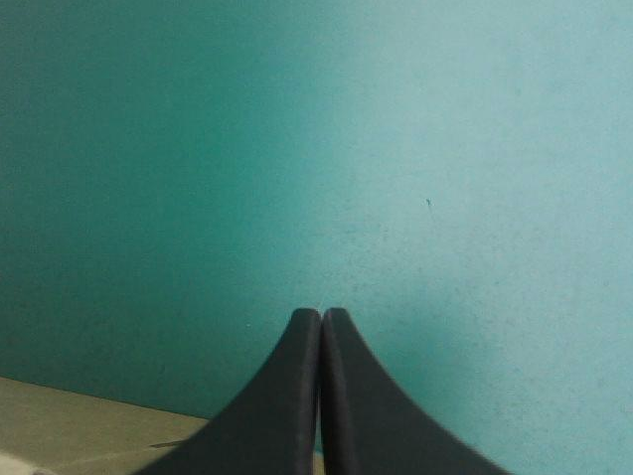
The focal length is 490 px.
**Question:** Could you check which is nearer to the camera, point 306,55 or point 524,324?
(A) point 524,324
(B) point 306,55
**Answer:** A

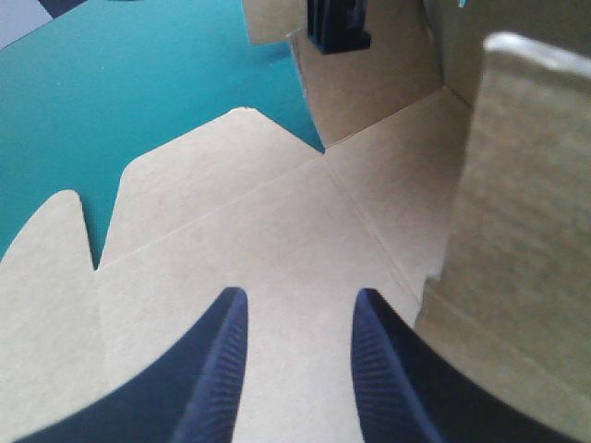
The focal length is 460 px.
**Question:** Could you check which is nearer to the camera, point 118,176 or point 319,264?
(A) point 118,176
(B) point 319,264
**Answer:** B

